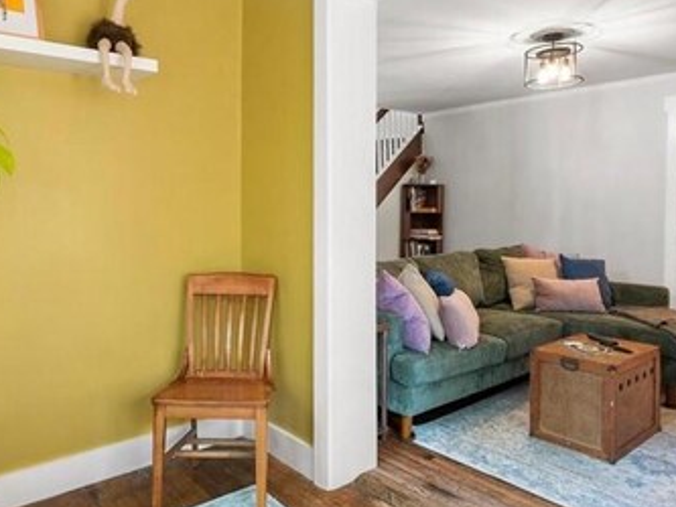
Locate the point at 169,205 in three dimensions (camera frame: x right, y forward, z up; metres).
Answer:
(-0.87, 2.59, 0.25)

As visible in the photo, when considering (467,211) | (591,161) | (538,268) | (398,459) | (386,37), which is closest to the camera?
(398,459)

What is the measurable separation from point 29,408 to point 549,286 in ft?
12.3

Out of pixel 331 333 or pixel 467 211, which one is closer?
pixel 331 333

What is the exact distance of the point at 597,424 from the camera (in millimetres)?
2873

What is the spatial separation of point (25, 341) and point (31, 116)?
979 mm

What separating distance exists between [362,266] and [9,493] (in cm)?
181

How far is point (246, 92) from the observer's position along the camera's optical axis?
2.78m

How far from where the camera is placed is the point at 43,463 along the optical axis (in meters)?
2.32

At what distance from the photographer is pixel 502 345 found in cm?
354

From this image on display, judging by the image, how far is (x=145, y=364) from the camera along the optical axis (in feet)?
8.54

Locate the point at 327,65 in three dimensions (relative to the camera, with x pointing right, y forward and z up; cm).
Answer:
(-5, 228, 85)

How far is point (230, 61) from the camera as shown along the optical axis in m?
2.75

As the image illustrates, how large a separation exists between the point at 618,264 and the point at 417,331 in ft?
11.4

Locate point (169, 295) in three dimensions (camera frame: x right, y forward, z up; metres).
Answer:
(-0.87, 2.64, -0.20)

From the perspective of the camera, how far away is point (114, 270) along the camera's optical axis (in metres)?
2.44

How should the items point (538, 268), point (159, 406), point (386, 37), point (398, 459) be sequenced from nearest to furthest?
1. point (159, 406)
2. point (398, 459)
3. point (386, 37)
4. point (538, 268)

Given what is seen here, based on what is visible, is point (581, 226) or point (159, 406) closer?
point (159, 406)

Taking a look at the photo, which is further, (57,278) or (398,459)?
(398,459)

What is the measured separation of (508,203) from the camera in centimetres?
644

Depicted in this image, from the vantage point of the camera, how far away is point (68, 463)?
7.82ft

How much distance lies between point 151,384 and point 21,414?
0.59 meters

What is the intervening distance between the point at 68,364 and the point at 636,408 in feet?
9.55
